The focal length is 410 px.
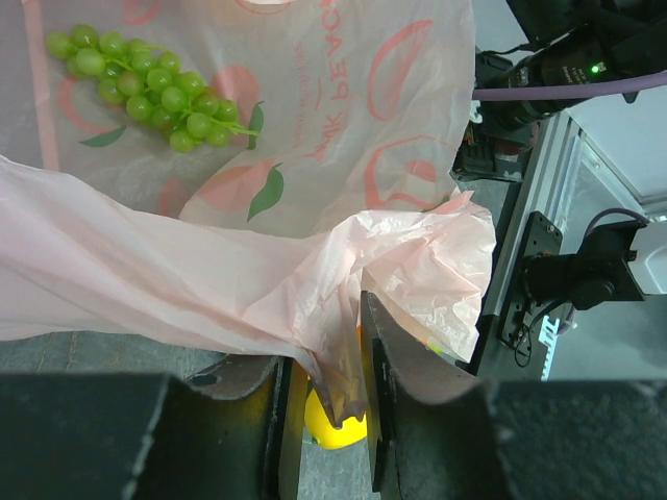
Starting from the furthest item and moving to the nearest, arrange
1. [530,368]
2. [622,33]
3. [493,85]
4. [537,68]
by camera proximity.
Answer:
1. [530,368]
2. [493,85]
3. [537,68]
4. [622,33]

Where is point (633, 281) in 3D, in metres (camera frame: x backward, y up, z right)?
(-0.419, -0.032, 0.305)

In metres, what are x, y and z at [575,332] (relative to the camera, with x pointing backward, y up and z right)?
(-0.604, -0.122, 0.352)

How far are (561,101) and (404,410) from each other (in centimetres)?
37.3

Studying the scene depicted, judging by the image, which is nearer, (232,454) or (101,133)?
(232,454)

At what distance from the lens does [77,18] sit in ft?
1.049

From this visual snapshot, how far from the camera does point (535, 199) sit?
0.593 m

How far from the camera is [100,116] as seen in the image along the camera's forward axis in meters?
0.319

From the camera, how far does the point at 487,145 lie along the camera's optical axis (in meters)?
0.413

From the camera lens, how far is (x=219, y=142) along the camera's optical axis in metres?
0.336

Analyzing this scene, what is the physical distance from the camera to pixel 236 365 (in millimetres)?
86

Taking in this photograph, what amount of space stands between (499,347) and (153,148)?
45.1cm

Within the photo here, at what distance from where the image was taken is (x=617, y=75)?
306 millimetres

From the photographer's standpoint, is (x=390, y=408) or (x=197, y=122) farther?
(x=197, y=122)

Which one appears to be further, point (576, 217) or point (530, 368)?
point (576, 217)

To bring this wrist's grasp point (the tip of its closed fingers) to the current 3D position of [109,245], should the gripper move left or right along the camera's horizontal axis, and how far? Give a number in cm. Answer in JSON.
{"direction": "left", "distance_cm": 5.8}

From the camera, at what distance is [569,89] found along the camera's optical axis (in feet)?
1.055

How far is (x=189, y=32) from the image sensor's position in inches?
13.88

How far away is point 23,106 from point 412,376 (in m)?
0.355

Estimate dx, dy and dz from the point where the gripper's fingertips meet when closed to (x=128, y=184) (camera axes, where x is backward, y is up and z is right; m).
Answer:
(-0.175, 0.072, -0.167)

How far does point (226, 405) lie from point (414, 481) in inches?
1.47

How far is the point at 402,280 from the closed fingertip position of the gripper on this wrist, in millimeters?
28

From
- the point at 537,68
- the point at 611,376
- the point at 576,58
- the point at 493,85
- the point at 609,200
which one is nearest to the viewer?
the point at 576,58

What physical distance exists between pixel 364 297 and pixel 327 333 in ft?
0.067

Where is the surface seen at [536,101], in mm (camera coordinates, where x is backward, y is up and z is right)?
(-359, 133, 175)

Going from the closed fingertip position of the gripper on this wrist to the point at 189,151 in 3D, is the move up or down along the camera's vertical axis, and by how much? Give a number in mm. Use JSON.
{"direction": "up", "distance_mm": 104}

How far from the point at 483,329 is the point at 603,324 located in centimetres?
27.2
